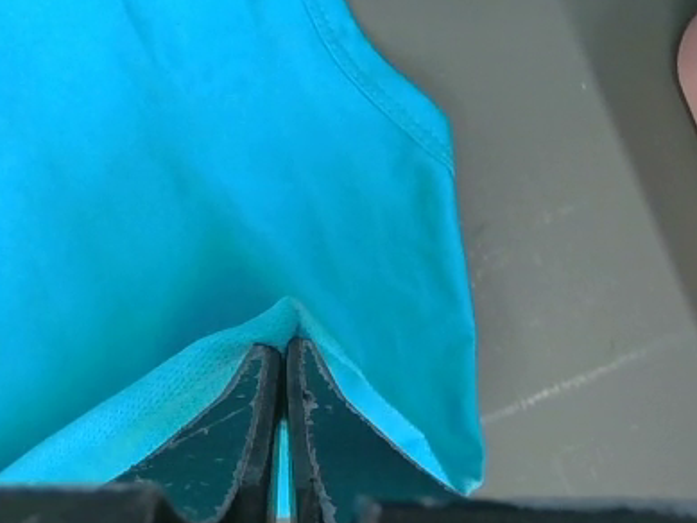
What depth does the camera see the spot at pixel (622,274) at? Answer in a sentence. It's roughly 26.0 centimetres from the lens.
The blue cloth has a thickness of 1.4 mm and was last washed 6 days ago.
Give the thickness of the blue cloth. 1.4 mm
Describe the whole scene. A bright blue piece of cloth with a stitched, curved edge is spread over a grey surface that has some light scratches. At the bottom, two dark, worn gripper fingers meet at a raised fold of the cloth. A small part of a pinkish object shows at the right edge.
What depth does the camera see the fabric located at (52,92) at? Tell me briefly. Around 24.5 centimetres.
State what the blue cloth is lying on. The blue cloth is lying on a grey, scuffed surface.
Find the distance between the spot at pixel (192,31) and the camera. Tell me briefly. Roughly 24.5 centimetres.
